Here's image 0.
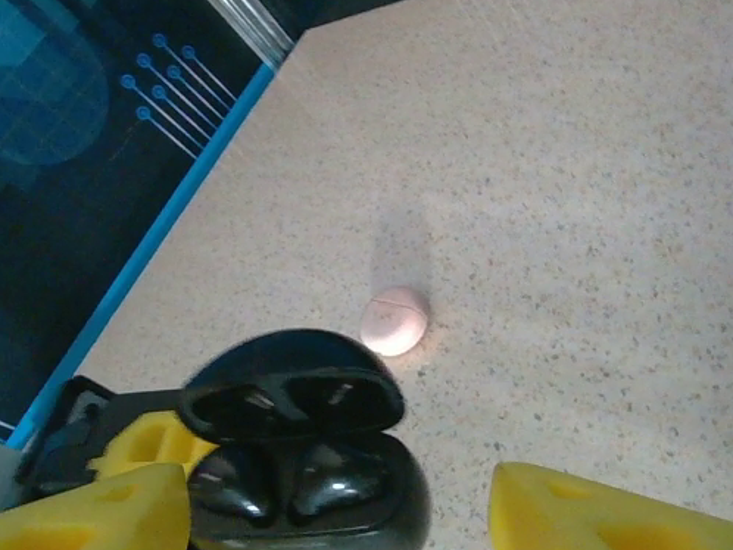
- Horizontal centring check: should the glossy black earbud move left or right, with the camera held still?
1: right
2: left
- 1
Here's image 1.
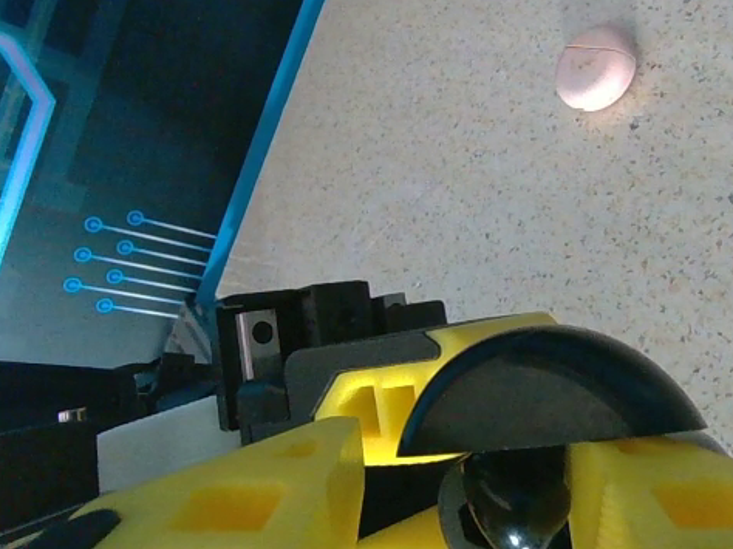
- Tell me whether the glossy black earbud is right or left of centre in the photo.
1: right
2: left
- 1
